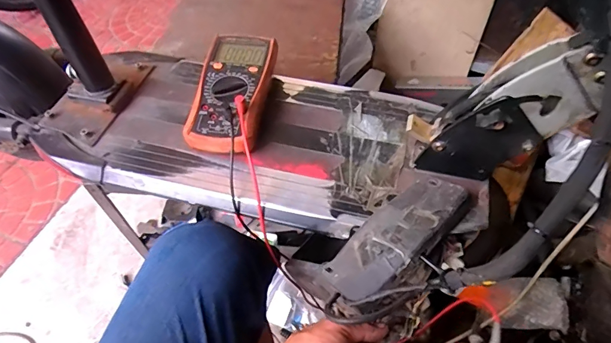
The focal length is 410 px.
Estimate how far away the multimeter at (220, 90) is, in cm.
52.4
